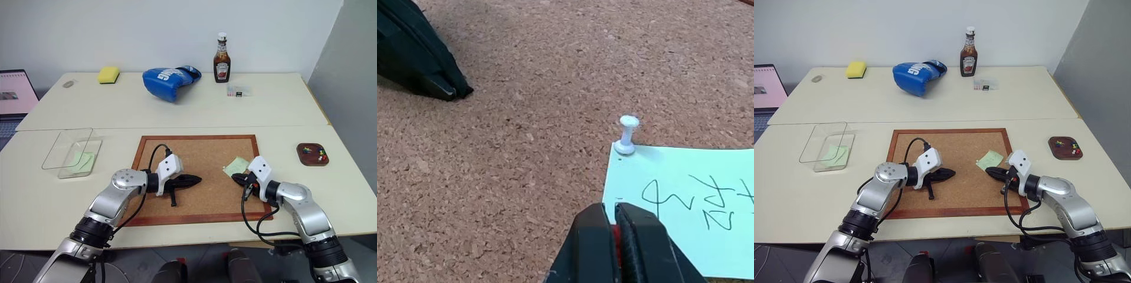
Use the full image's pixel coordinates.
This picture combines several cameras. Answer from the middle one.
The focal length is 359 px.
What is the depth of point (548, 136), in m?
0.138
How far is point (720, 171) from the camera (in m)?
0.124
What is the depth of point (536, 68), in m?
0.166
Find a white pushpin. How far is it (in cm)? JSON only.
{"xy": [627, 134], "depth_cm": 12.6}
